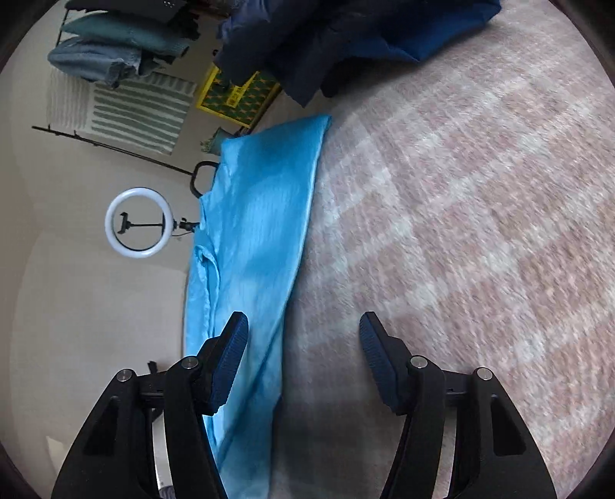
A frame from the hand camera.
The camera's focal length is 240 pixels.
Question: Depth-wise, which is further back, pixel (360, 349) or pixel (196, 209)? Answer in a sentence.
Answer: I think pixel (196, 209).

Question: Depth-wise, which is further back, pixel (416, 73) or pixel (314, 86)? Answer in a sentence.
Answer: I think pixel (314, 86).

Question: Depth-wise, which is further back, pixel (423, 255) or pixel (139, 339)? Answer in a sentence.
Answer: I think pixel (139, 339).

Question: Along the viewing direction, how far away is pixel (423, 225)? Measure in centimetres. Tell me briefly.
Answer: 11 centimeters from the camera.

